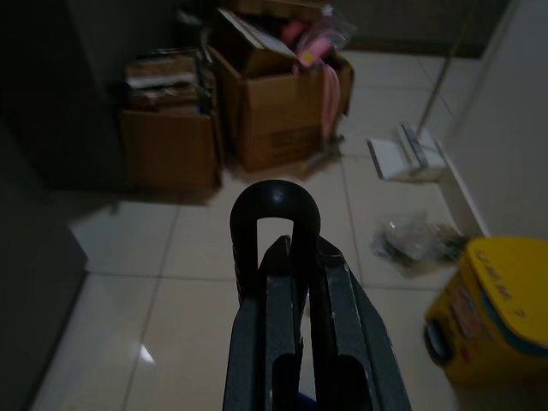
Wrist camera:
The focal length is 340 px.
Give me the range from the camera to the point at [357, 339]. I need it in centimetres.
6.7
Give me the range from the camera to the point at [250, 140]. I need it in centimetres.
108.8
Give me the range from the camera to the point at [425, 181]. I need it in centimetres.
121.1
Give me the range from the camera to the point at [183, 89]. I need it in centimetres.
93.5
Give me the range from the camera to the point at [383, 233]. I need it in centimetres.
99.8
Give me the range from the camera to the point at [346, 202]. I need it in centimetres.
113.3
